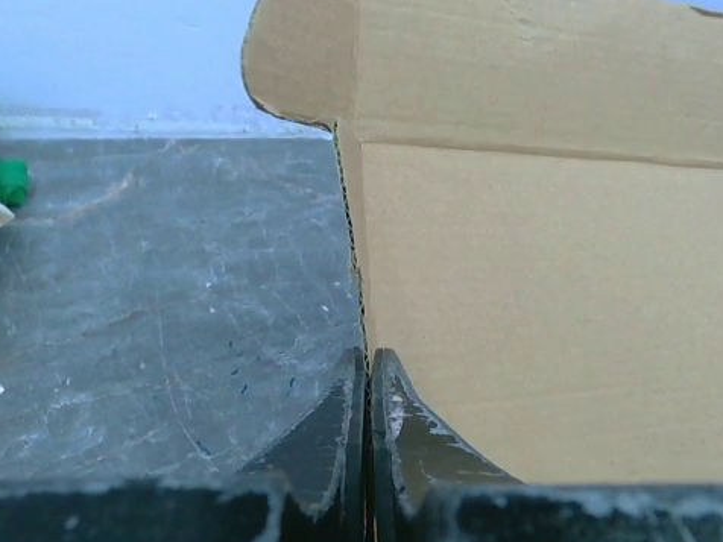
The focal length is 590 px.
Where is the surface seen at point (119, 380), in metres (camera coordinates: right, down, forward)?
(-0.136, 0.061, 0.332)

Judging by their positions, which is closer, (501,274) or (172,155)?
(501,274)

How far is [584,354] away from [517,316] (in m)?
0.03

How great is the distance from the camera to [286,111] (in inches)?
6.83

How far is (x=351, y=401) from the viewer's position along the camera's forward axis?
0.11 metres

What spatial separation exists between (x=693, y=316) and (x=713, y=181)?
55 mm

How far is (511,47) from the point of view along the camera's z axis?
190 millimetres

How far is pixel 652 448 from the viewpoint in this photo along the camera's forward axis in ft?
0.64

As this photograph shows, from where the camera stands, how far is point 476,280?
0.611 feet

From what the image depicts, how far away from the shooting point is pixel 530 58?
0.632 feet

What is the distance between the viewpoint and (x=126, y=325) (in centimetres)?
36.2

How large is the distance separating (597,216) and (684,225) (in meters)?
0.04

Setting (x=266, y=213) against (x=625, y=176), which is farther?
(x=266, y=213)

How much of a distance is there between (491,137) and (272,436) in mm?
202

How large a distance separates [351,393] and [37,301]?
0.32m

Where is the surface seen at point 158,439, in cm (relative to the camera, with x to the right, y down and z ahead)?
(-10.6, 8.8, 30.7)

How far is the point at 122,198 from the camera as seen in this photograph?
0.46 metres

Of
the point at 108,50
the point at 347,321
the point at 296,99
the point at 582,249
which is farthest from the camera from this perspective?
the point at 108,50

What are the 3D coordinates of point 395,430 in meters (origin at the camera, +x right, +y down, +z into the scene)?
(0.005, 0.026, 0.094)

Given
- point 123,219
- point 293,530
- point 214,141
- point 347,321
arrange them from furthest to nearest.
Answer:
point 214,141 → point 123,219 → point 347,321 → point 293,530

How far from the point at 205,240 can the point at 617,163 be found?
0.987 feet

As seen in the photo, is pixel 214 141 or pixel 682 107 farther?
pixel 214 141

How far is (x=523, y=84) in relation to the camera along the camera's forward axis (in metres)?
0.19
